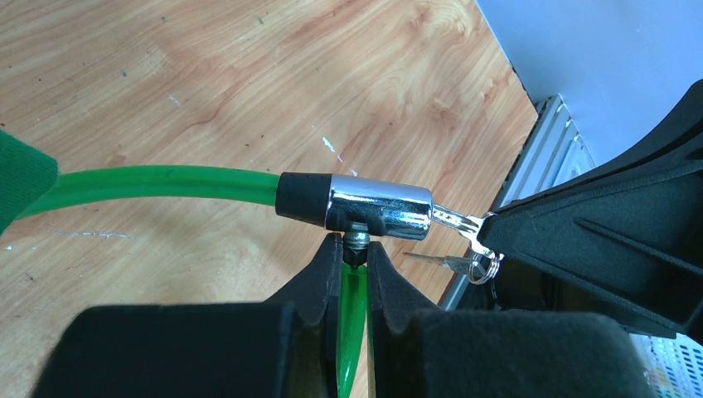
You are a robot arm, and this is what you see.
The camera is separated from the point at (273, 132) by 26 centimetres.
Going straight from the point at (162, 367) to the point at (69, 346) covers 1 centimetre.
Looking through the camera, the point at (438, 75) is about 37 centimetres away.
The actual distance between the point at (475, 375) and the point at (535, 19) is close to 57 centimetres.
